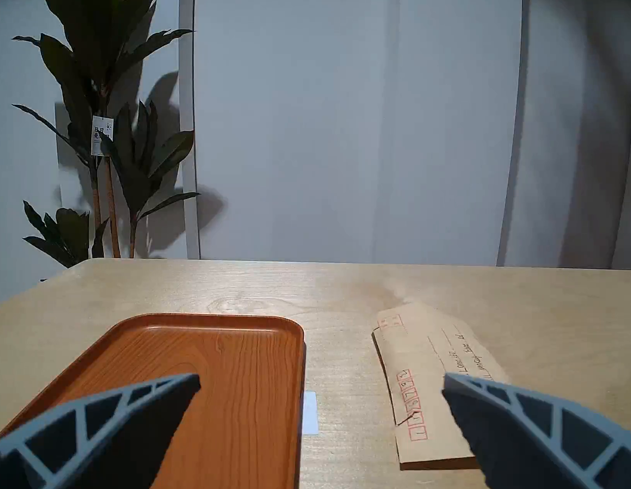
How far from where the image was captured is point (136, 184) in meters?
1.25

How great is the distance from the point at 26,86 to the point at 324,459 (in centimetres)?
193.4

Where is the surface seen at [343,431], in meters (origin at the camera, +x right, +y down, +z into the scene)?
(0.016, 0.114, 0.217)

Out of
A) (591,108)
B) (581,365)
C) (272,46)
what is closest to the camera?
(581,365)

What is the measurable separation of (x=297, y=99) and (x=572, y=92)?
1.27 m

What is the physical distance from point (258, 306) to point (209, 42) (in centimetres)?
143.8

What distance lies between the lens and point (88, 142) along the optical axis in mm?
1146

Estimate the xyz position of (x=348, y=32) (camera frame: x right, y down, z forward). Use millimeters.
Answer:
(129, -859, 1493)

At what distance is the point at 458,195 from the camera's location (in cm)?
148.9

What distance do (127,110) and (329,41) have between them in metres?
0.82

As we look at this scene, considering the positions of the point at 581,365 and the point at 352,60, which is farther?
the point at 352,60

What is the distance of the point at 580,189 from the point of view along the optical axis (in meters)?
1.69

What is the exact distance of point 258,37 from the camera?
1.49 meters

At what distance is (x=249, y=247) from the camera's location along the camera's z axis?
1.66 meters

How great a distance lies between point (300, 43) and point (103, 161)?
0.88 metres

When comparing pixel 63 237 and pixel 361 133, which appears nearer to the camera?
pixel 63 237

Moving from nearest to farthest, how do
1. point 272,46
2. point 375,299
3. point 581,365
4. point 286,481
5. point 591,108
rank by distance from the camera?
point 286,481 → point 581,365 → point 375,299 → point 272,46 → point 591,108

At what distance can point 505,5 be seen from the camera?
1.33 meters

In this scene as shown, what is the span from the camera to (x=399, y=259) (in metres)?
1.54

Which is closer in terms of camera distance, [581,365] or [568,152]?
[581,365]

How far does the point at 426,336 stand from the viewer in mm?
289

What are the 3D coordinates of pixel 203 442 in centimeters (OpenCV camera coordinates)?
(-6.5, 11.3, 20.1)

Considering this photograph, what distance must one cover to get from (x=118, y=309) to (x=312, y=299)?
210 millimetres
